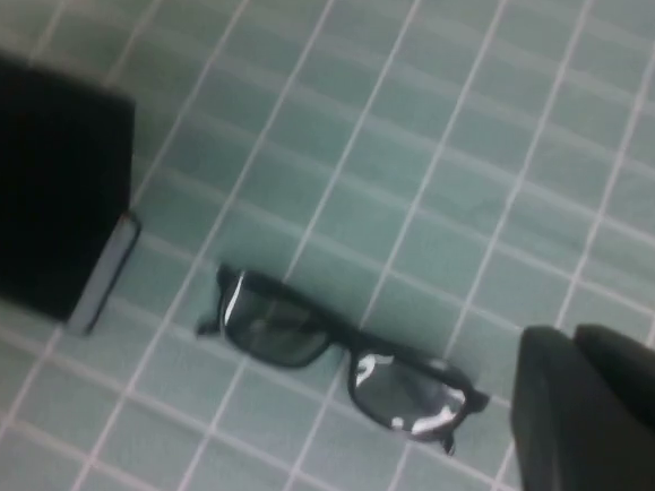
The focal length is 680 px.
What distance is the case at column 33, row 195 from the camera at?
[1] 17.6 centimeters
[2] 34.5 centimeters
2

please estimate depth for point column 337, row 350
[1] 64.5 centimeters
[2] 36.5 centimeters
2

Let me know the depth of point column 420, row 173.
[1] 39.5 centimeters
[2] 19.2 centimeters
1

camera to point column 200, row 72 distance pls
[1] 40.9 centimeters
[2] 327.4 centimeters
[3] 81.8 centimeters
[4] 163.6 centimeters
1

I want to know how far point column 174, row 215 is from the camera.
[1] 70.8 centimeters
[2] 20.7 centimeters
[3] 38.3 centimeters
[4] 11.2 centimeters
3

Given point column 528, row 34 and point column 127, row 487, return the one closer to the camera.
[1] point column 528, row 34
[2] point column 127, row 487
2

